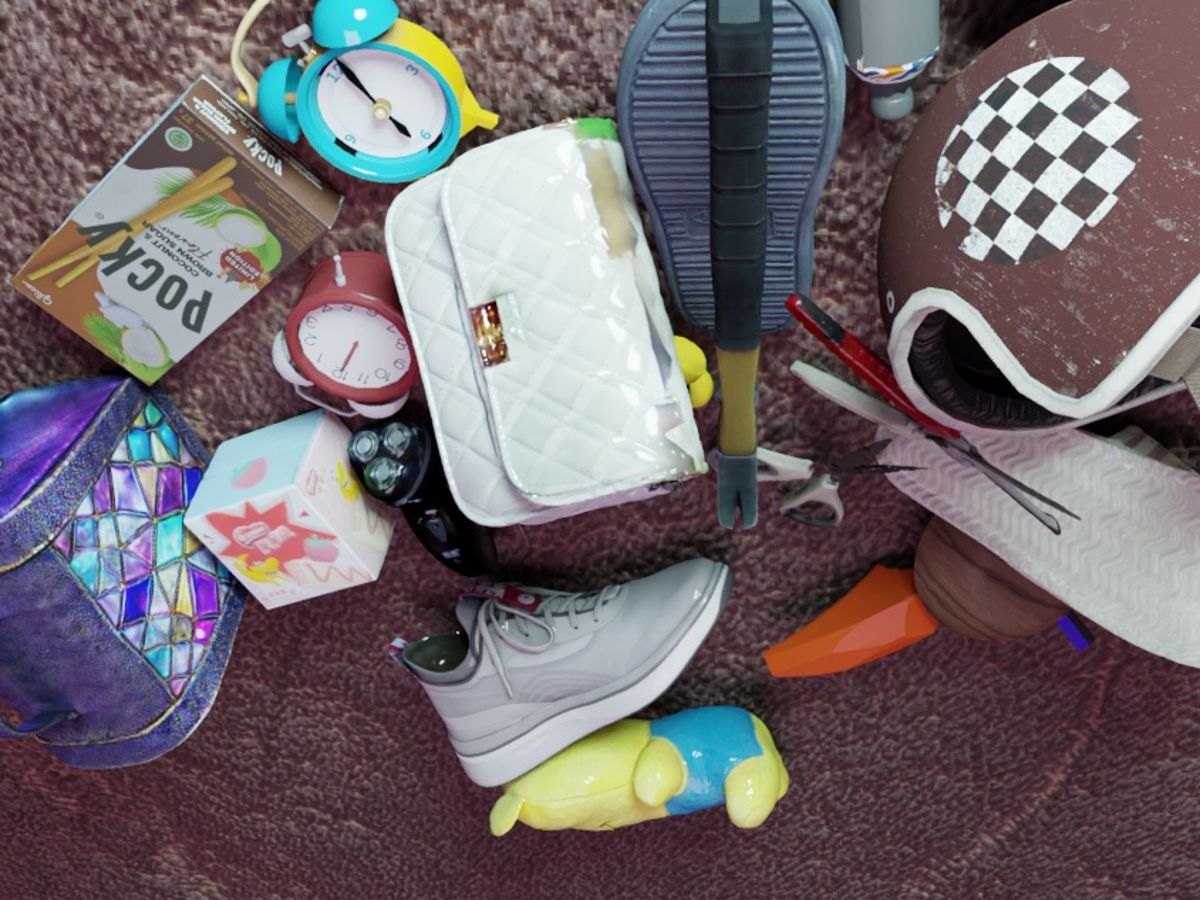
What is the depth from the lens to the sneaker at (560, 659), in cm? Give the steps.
Edges: (445, 727), (728, 568)
Physical span parallel to the image plane ≈ 22.5 cm
Span in pixels = √((728 - 445)² + (727 - 568)²) = 325 px
Focal length ≈ 1300 px
Distance from the camera = focal length × physical span / span in pixels = 1300 × 22.5 / 325 = 90.0 cm
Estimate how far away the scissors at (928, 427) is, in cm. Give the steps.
Edges: (785, 305), (1061, 528)
Physical span parallel to the image plane ≈ 18.9 cm
Span in pixels = √((1061 - 785)² + (528 - 305)²) = 355 px
Distance from the camera = focal length × physical span / span in pixels = 1300 × 18.9 / 355 = 69.2 cm
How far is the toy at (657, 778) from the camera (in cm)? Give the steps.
Edges: (506, 786), (789, 777)
Physical span parallel to the image plane ≈ 21.1 cm
Span in pixels = √((789 - 506)² + (786 - 777)²) = 283 px
Distance from the camera = focal length × physical span / span in pixels = 1300 × 21.1 / 283 = 96.9 cm
